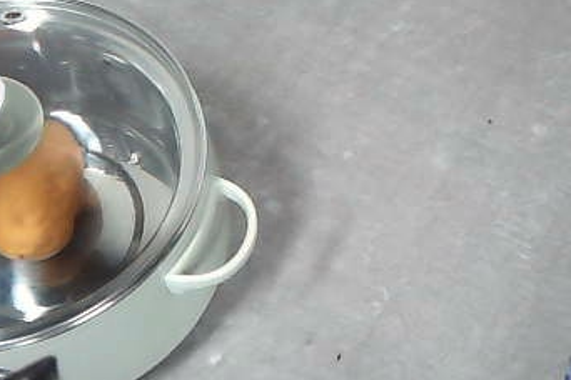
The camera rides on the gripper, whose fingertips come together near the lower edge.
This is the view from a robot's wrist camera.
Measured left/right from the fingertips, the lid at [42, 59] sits 17.6 cm left.
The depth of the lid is 48.7 cm.
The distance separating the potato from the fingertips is 37.0 cm.
